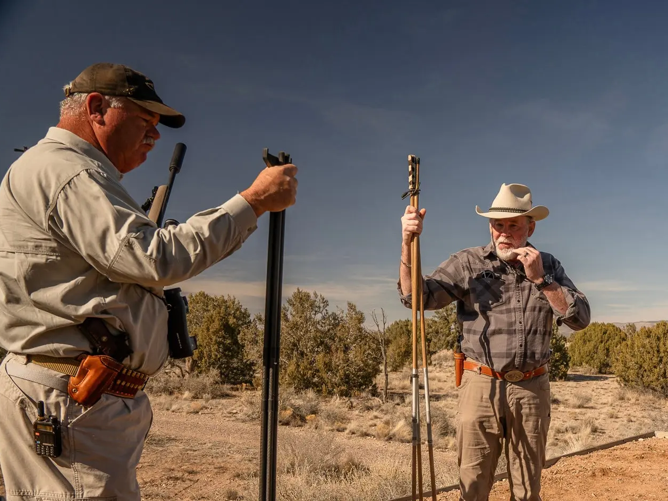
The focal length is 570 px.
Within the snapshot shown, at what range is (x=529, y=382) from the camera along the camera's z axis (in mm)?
3524

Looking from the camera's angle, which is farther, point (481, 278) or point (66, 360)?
point (481, 278)

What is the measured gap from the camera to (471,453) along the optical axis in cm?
349

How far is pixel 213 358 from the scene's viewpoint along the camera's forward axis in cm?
2160

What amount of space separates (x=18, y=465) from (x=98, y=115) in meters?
1.18

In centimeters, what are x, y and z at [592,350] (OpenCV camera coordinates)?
(1441, 557, 3140)

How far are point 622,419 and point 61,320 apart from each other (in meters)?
17.8

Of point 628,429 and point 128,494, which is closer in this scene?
point 128,494

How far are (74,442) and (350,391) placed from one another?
1723cm

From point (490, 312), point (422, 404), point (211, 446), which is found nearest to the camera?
point (490, 312)

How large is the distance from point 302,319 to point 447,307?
12049mm

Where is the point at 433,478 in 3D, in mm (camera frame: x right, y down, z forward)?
(593, 1360, 3366)

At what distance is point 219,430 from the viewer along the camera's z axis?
43.6ft

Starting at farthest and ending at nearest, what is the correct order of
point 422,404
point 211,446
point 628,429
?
point 422,404, point 628,429, point 211,446

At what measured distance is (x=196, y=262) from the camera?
170 centimetres

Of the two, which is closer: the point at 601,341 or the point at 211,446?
the point at 211,446

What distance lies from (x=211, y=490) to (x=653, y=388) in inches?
697

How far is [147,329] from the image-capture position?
1.88 metres

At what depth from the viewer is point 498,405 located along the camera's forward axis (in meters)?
3.51

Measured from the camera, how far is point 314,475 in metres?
8.30

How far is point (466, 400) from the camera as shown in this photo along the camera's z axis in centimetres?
358

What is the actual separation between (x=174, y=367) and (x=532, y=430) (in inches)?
813

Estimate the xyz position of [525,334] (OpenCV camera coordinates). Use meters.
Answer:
(1.20, 0.53, 3.53)
